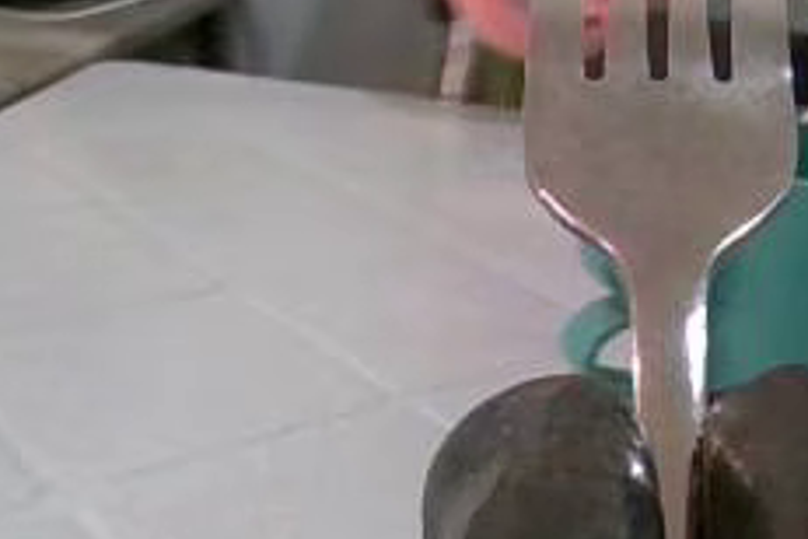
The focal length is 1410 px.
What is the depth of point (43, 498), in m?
0.332
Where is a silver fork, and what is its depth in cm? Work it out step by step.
Position in the image: (662, 169)
Edge pixels: (550, 208), (771, 208)
Apparent size = 771 - 550 = 221 px
Actual size ≈ 1.9 cm
Distance = focal length × actual size / apparent size = 1410 × 1.9 / 221 = 12.1 cm
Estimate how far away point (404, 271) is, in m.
0.523
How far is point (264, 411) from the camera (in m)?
0.394
